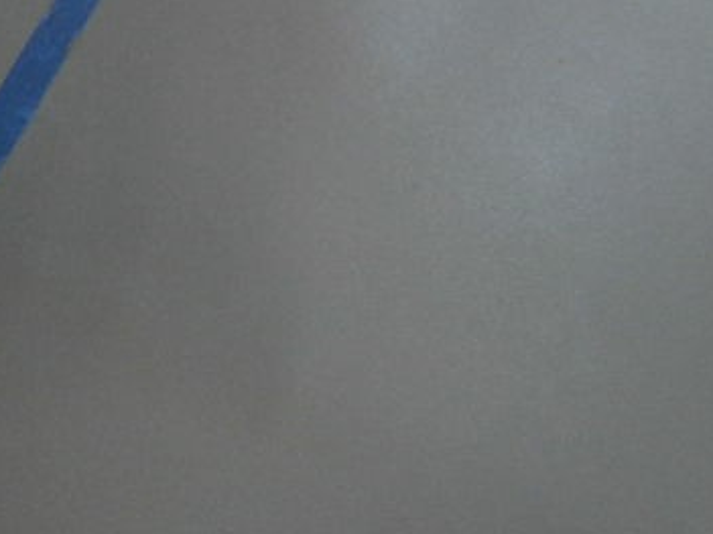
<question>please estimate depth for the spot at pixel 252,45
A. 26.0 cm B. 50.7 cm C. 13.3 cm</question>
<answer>A.</answer>
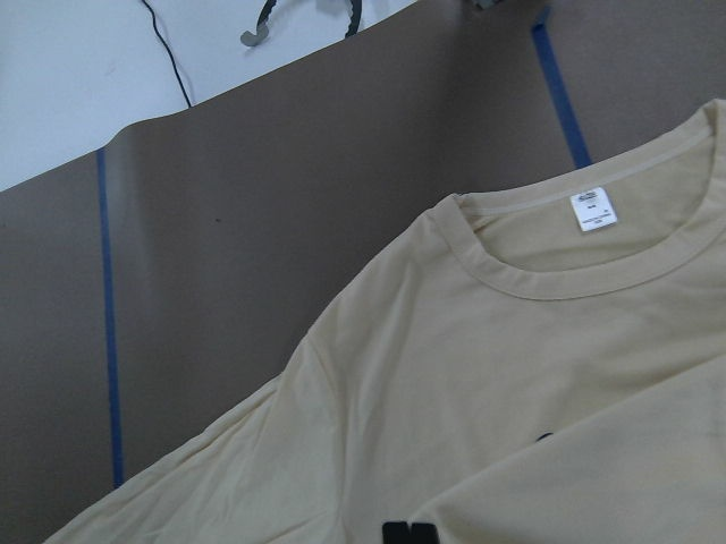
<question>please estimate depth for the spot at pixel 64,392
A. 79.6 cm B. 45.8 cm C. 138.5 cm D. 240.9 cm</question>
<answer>B.</answer>
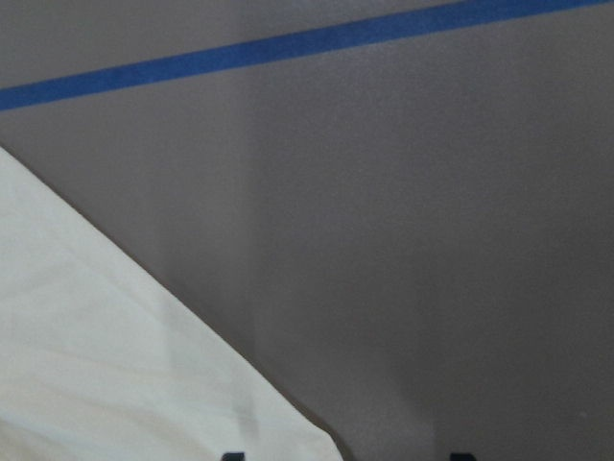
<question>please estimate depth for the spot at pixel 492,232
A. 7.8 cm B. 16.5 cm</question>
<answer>B.</answer>
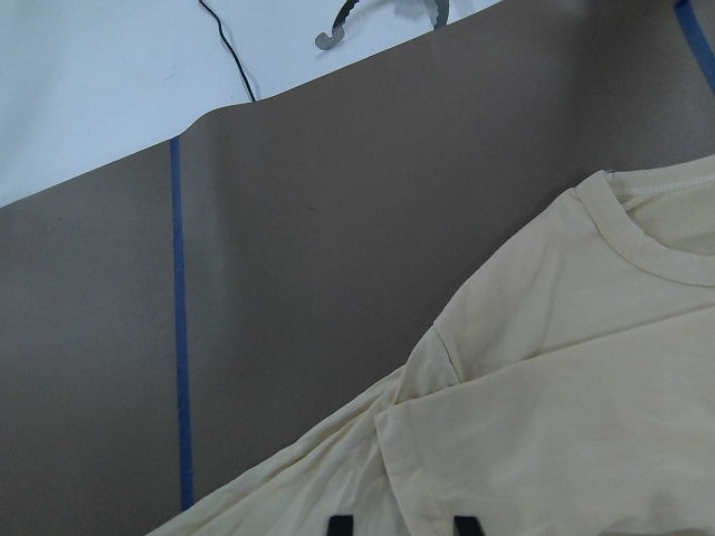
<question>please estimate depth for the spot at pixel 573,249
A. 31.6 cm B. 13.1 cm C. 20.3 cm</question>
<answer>A.</answer>
